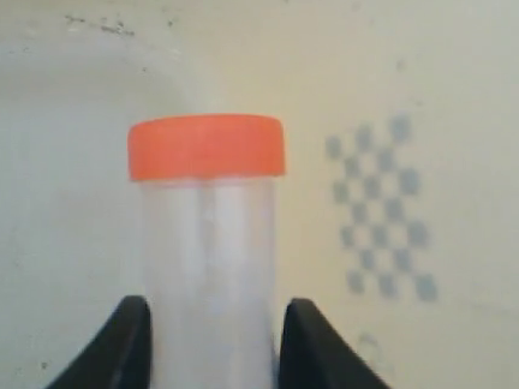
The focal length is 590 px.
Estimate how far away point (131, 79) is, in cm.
19.7
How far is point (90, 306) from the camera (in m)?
0.183
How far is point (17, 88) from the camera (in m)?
0.184
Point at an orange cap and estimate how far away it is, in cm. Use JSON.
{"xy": [194, 145], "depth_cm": 10.4}
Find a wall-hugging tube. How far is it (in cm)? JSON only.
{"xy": [204, 169], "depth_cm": 10.4}
